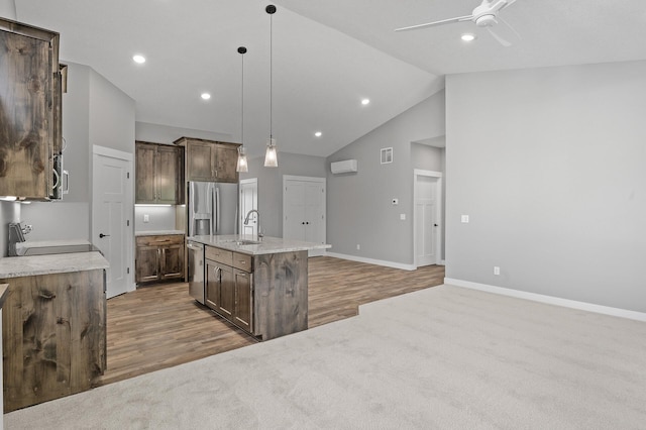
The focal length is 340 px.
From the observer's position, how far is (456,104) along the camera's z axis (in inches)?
204

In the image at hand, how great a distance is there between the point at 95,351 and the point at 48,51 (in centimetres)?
201

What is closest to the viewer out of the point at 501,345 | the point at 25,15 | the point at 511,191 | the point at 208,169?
the point at 501,345

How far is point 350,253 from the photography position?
8281 millimetres

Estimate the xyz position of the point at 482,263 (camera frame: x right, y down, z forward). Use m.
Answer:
(2.35, 0.72, 4.92)

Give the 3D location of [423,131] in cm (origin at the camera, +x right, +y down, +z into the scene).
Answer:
(195, -162, 652)

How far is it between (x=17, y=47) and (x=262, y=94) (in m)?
3.94

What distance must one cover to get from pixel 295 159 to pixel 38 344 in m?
6.68

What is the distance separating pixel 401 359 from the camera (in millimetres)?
2717

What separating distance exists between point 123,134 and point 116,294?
2390 millimetres

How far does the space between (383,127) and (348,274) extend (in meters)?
3.29

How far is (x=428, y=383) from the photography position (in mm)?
2352

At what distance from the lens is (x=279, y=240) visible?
4.00 meters

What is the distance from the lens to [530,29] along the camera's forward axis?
3357 mm

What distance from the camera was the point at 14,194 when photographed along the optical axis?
2074 mm

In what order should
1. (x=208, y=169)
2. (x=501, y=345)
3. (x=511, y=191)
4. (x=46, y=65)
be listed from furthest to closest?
(x=208, y=169) > (x=511, y=191) > (x=501, y=345) > (x=46, y=65)

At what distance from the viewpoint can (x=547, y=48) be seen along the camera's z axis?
3.74 meters

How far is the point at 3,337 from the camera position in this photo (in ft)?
6.66

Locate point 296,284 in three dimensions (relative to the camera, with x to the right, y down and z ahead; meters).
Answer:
(-0.27, 0.71, 3.42)

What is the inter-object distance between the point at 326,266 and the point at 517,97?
4.59 m

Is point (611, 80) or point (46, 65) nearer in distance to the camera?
point (46, 65)

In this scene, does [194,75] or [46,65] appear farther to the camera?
[194,75]

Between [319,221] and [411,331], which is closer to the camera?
[411,331]
